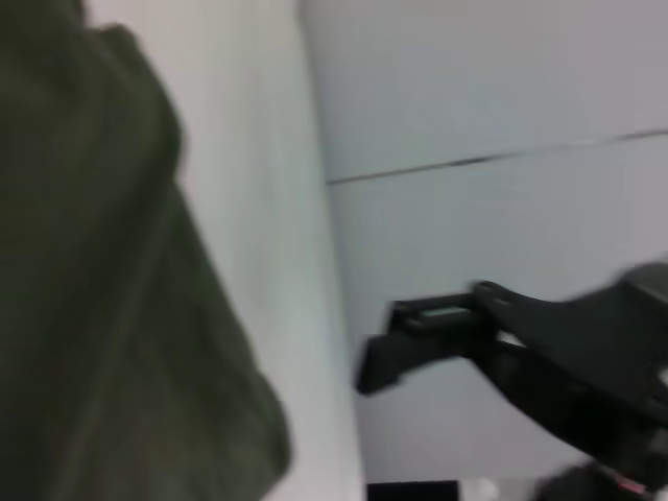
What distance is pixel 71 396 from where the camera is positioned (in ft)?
0.634

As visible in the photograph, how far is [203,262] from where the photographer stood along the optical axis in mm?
276

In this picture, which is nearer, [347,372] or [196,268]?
[196,268]

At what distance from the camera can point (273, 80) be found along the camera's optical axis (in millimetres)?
614

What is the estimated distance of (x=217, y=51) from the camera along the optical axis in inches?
18.26

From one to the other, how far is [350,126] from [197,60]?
15.31 inches

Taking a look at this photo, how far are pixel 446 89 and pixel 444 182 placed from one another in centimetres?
11.0

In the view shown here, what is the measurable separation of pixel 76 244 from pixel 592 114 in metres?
0.661

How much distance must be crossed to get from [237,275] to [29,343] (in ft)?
0.852

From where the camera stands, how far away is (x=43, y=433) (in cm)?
18.1

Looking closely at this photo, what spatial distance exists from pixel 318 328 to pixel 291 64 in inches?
11.34

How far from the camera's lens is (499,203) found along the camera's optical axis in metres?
0.754

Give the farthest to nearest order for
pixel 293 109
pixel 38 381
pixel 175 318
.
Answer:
pixel 293 109 > pixel 175 318 > pixel 38 381

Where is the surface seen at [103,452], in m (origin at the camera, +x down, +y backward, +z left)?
(0.065, -0.210, 0.073)

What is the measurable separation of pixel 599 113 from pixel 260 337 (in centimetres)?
49.0

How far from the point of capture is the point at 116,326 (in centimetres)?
21.5

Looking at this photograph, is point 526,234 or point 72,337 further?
point 526,234

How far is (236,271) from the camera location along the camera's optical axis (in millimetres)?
438

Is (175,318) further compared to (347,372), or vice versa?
(347,372)

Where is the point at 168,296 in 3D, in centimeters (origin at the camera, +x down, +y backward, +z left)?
(1.7, -25.5, 6.3)

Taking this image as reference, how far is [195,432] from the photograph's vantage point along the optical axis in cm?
26.5

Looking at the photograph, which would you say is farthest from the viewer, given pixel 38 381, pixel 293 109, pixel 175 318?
pixel 293 109

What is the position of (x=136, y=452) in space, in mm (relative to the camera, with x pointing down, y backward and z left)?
(70, -227, 68)
